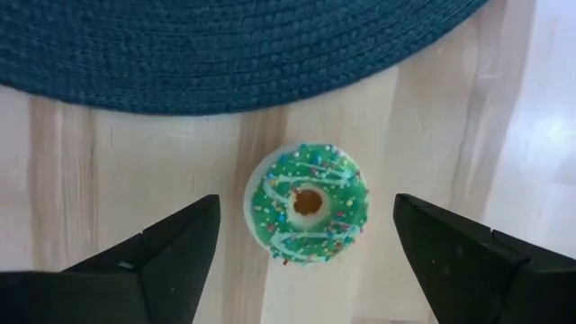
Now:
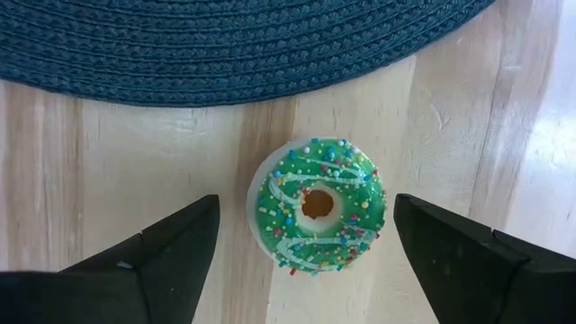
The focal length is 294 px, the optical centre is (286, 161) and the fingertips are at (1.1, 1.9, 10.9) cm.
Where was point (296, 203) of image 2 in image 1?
[288, 202]
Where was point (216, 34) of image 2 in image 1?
[215, 51]
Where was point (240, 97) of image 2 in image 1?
[238, 106]
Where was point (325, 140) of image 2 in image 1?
[313, 146]
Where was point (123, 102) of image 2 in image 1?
[133, 112]
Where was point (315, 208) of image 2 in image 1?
[305, 206]
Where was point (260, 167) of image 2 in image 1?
[255, 170]
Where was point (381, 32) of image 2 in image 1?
[365, 46]
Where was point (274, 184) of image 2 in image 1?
[267, 185]
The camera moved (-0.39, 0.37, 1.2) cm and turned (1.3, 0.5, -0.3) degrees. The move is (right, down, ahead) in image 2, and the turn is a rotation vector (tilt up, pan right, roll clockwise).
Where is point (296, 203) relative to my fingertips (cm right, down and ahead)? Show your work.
Match in image 1: (288, 202)
Lens distortion: small
Without the rotation = (288, 202) rotated by (-1.3, -0.5, 0.3) degrees = (285, 209)
Disparity in x = 285 − 296 = -11 px
Pixels from centre = 285 − 286 = -1 px
Depth = (focal length × move right − pixels from centre × move ahead) / disparity = (294 × (-0.39) − (-1) × 1.2) / (-11) = (-114.66 − (-1.2)) / (-11) = -113.46 / (-11) = 10.3 cm
Right of the camera = (x − centre x) × depth / focal length = (296 − 286) × 10.3 / 294 = 0.4 cm
Down from the camera = (y − centre y) × depth / focal length = (203 − 161) × 10.3 / 294 = 1.5 cm
From the fingertips = (right, down, depth) − fingertips = (0.4, 1.5, 10.3) − (1.1, 1.9, 10.9) = (-0.7, -0.4, -0.6) cm
Is that point where the fingertips would close? yes
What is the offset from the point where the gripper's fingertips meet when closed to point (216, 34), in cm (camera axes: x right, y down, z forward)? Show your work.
Match in image 1: (215, 51)
Lens distortion: small
Without the rotation = (215, 51) rotated by (-1.3, -0.5, 0.3) degrees = (213, 58)
Disparity in y = 58 − 34 = 24 px
Pixels from centre = 58 − 161 = -103 px
Depth = (focal length × move down − pixels from centre × move ahead) / disparity = (294 × 0.37 − (-103) × 1.2) / 24 = (108.78 − (-123.6)) / 24 = 232.38 / 24 = 9.7 cm
Right of the camera = (x − centre x) × depth / focal length = (216 − 286) × 9.7 / 294 = -2.3 cm
Down from the camera = (y − centre y) × depth / focal length = (34 − 161) × 9.7 / 294 = -4.2 cm
From the fingertips = (right, down, depth) − fingertips = (-2.3, -4.2, 9.7) − (1.1, 1.9, 10.9) = (-3.4, -6.1, -1.2) cm
Is that point where the fingertips would close? no
